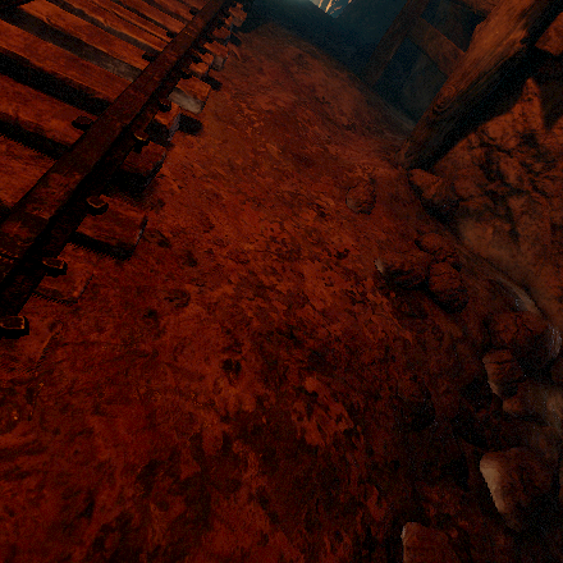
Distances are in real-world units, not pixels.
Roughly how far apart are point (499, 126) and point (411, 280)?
1.61 metres

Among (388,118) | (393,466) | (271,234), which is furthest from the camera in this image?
(388,118)

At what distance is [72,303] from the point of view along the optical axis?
111cm

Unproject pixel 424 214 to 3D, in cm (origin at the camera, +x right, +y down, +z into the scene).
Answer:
(106, -50, 289)

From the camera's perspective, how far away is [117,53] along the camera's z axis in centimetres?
204

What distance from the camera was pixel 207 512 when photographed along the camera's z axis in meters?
0.94

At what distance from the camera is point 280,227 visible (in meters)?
2.01

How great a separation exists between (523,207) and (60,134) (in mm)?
2755

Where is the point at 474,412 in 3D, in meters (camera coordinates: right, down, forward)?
(0.86, 0.58, 1.79)

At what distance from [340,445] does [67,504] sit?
75cm

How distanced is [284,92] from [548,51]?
2.07 m

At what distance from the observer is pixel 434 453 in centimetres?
156

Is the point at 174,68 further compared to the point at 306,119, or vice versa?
the point at 306,119

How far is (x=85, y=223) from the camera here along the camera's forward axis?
4.16ft

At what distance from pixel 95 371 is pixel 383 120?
4.26m

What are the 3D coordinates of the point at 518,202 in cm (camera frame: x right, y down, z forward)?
(170, -56, 271)

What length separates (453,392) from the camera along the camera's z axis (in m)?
1.81

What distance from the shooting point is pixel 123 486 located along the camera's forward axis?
0.88 meters

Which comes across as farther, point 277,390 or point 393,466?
point 393,466

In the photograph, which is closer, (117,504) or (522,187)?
(117,504)

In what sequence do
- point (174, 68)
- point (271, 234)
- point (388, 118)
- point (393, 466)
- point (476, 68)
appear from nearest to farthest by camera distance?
point (393, 466) → point (271, 234) → point (174, 68) → point (476, 68) → point (388, 118)

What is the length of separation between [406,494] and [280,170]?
6.01ft

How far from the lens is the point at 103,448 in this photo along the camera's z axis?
907mm
